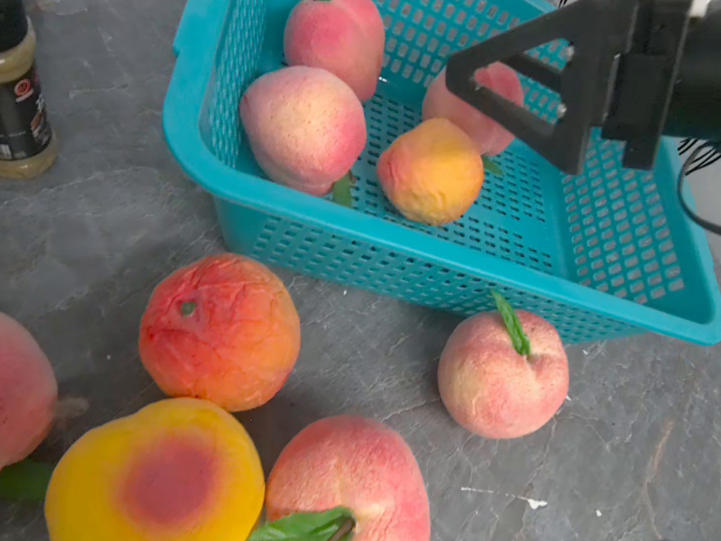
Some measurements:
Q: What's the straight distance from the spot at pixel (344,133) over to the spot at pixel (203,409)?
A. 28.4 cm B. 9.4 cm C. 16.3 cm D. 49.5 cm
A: C
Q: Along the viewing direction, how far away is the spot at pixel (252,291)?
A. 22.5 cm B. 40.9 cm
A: A
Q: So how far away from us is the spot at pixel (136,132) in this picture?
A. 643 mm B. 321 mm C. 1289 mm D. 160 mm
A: B
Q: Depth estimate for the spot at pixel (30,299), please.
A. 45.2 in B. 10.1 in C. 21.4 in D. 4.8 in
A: B
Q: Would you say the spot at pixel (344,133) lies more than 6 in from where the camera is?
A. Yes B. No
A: A
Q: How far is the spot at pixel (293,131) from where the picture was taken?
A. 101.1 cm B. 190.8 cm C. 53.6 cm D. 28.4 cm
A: D
